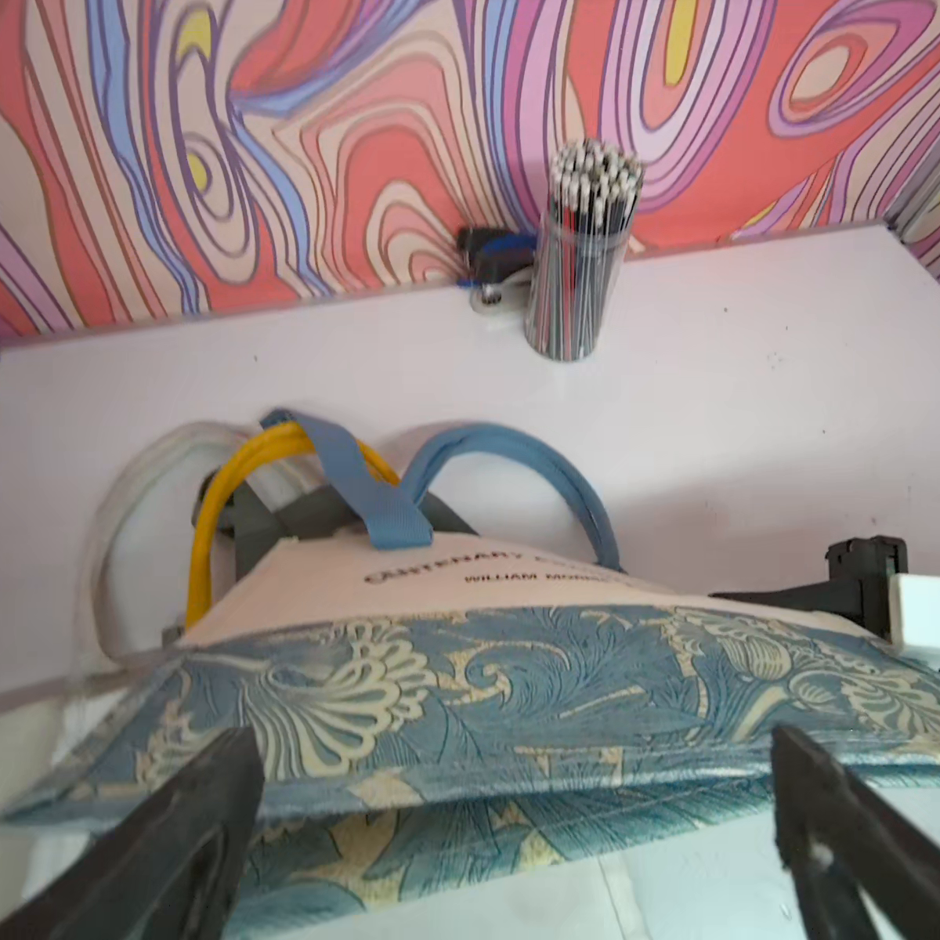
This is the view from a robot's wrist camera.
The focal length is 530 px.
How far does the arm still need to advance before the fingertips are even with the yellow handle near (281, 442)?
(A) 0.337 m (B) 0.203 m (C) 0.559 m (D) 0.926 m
(A)
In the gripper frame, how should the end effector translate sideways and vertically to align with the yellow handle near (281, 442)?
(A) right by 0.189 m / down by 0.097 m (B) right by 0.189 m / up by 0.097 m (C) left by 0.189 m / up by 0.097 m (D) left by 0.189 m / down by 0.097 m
(D)
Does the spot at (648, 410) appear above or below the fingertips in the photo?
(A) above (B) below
(A)
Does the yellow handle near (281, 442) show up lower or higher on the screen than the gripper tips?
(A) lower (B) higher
(B)
